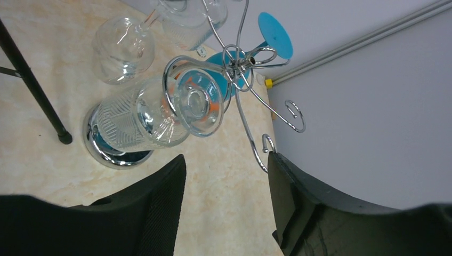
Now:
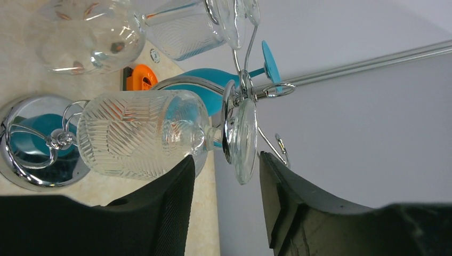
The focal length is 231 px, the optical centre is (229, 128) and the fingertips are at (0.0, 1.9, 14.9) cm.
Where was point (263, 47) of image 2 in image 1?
[260, 19]
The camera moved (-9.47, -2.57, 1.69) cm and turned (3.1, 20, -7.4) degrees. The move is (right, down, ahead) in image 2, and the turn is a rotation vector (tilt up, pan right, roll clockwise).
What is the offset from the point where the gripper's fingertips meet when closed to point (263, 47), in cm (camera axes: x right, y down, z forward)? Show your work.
In image 1: (260, 19)
Lens distortion: small
Corrected for the turn = (260, 19) rotated by (-3.1, -20, 7.4) degrees = (192, 33)
Parallax in x = 192 - 263 = -71 px
Pixels from centre = 192 - 229 = -37 px
Depth = (focal length * move right - pixels from centre * move ahead) / parallax = (231 * (-9.47) - (-37) * 1.69) / (-71) = (-2187.57 - (-62.53)) / (-71) = -2125.04 / (-71) = 29.9 cm
Right of the camera = (x - centre x) * depth / focal length = (263 - 229) * 29.9 / 231 = 4.4 cm
Down from the camera = (y - centre y) * depth / focal length = (47 - 128) * 29.9 / 231 = -10.5 cm
From the fingertips = (right, down, depth) - fingertips = (4.4, -10.5, 29.9) - (0.0, 1.9, 14.9) = (4.4, -12.4, 15.0) cm
Between the fingers? no
